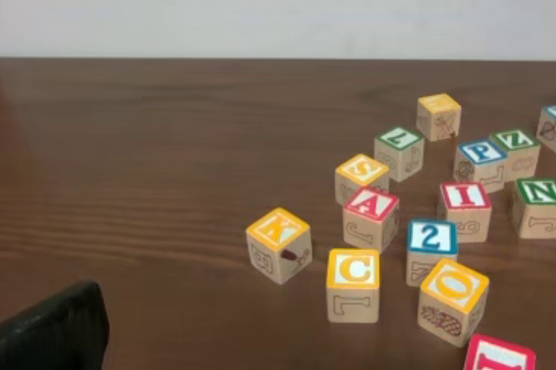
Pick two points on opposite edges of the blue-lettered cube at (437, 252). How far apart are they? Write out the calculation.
True span: about 2.9 cm
Opposite edges: (407, 252), (457, 252)
Span in pixels = 457 - 407 = 50 px
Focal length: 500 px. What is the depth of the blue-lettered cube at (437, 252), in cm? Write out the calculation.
Depth = focal length * true span / span in pixels = 500 * 2.9 / 50 = 29.0 cm
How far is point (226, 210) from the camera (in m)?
0.373
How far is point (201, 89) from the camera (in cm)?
55.8
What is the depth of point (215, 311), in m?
0.295
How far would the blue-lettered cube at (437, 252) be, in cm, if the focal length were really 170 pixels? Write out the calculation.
Depth = focal length * true span / span in pixels = 170 * 2.9 / 50 = 9.9 cm
